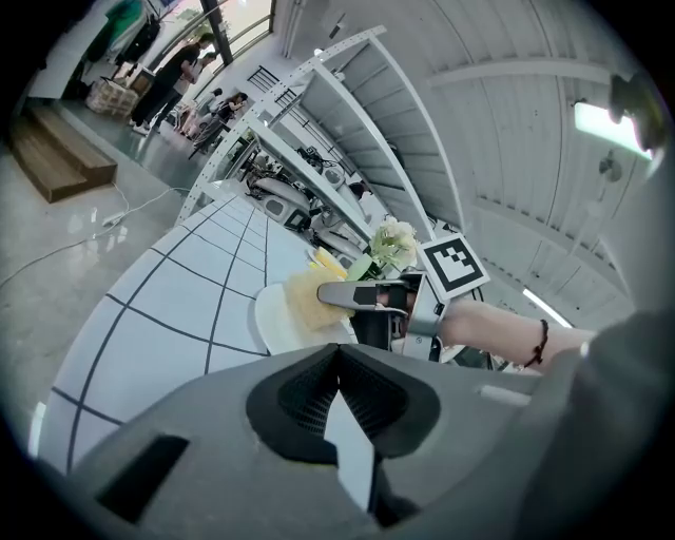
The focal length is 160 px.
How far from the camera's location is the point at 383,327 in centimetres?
19.6

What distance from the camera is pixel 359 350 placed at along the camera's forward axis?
0.306 feet

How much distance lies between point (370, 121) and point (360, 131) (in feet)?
0.492

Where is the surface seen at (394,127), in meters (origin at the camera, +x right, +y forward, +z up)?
(0.471, 1.014, 1.147)

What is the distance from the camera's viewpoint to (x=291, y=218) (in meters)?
0.985

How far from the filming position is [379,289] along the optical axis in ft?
0.548

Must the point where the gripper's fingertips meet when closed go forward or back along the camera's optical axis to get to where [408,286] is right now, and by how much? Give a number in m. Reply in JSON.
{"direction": "forward", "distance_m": 0.049}

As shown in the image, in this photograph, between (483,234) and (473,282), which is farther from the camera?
(483,234)

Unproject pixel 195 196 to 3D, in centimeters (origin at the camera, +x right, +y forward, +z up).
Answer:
(-65.4, 55.4, 32.3)

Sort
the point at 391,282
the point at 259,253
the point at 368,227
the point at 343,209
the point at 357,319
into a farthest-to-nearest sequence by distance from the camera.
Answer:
the point at 368,227, the point at 343,209, the point at 259,253, the point at 357,319, the point at 391,282

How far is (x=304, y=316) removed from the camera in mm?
199

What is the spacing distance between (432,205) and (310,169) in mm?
1552

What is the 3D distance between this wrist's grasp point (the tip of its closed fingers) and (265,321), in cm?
8.9

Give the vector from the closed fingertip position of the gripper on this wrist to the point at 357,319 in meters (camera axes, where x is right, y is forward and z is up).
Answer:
(0.018, 0.097, -0.017)

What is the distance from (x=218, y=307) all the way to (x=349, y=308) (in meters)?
0.133

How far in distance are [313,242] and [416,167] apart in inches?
47.39

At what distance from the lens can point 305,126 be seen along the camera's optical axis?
4.574 metres

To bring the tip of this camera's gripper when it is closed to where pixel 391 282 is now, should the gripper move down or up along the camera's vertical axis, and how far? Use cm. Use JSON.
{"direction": "up", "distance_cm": 3.7}

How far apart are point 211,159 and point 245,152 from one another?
59.1 centimetres

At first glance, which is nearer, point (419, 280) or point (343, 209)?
point (419, 280)

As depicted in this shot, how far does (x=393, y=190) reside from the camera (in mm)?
1163

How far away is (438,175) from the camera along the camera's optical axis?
1134 millimetres

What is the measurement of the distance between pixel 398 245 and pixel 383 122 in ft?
4.341

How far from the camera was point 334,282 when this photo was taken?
19.0 centimetres

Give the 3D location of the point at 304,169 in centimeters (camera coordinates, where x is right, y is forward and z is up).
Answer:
(-16.2, 69.7, 47.6)

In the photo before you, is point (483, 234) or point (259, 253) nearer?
point (259, 253)

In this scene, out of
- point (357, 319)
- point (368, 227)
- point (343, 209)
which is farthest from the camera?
point (368, 227)
